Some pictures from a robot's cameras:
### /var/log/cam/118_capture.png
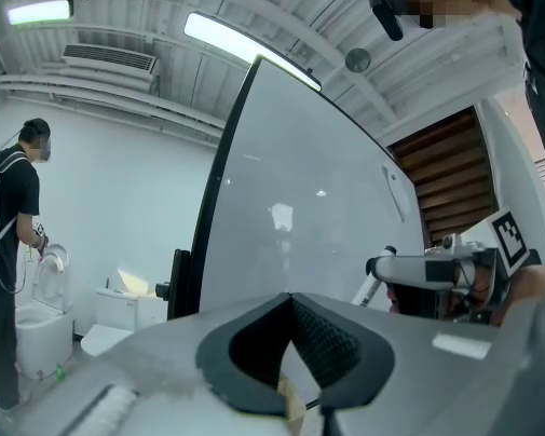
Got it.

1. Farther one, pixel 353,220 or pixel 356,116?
pixel 356,116
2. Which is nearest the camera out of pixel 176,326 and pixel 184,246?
pixel 176,326
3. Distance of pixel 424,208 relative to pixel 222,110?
354 centimetres
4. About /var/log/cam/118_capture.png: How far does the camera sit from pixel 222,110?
181 centimetres
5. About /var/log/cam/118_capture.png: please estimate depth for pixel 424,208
217 centimetres
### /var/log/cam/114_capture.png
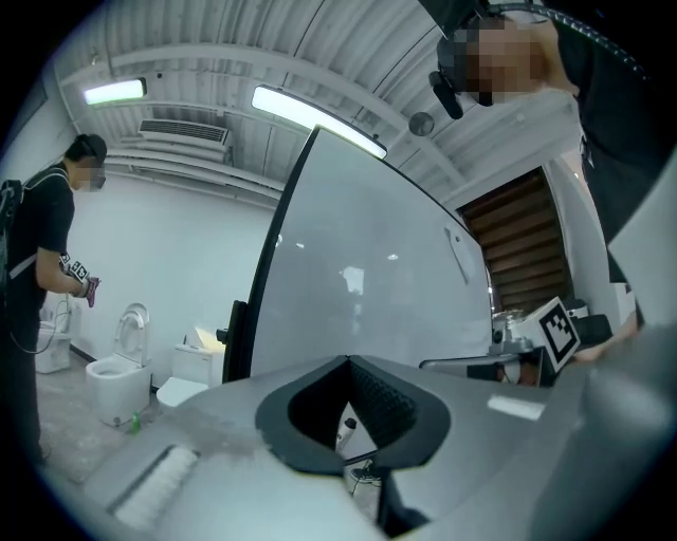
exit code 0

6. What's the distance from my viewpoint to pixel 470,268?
69 centimetres
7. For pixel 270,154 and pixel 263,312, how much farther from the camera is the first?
135 centimetres
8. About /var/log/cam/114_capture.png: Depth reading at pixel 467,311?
57 centimetres
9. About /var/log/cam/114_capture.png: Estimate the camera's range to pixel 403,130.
103 centimetres
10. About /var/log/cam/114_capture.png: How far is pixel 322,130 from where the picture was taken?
41 centimetres
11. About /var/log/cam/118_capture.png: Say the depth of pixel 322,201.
36 centimetres
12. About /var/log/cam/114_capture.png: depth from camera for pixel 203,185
163 centimetres
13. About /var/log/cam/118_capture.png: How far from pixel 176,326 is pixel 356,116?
231 centimetres
